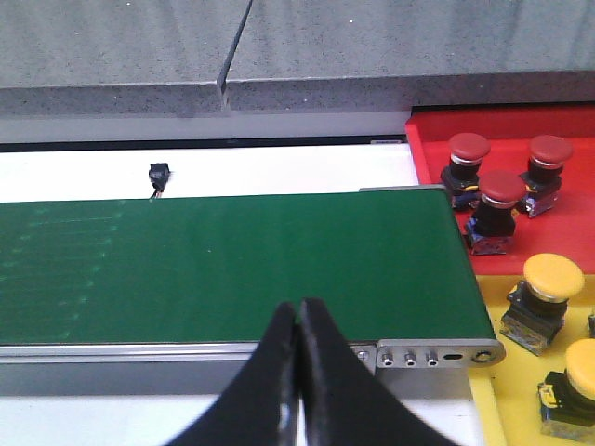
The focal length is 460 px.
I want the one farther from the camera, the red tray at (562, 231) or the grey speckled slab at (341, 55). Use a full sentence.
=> Comparing the grey speckled slab at (341, 55) and the red tray at (562, 231), the more distant object is the grey speckled slab.
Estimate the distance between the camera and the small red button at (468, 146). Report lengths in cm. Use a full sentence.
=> Looking through the camera, the small red button at (468, 146) is about 43.2 cm away.
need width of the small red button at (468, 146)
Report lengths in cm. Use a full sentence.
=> The small red button at (468, 146) measures 3.5 cm across.
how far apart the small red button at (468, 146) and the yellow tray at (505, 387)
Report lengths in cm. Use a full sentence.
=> The actual distance between the small red button at (468, 146) and the yellow tray at (505, 387) is close to 21.2 cm.
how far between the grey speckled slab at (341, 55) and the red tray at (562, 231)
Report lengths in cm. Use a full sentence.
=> The direct distance between the grey speckled slab at (341, 55) and the red tray at (562, 231) works out to 30.9 cm.
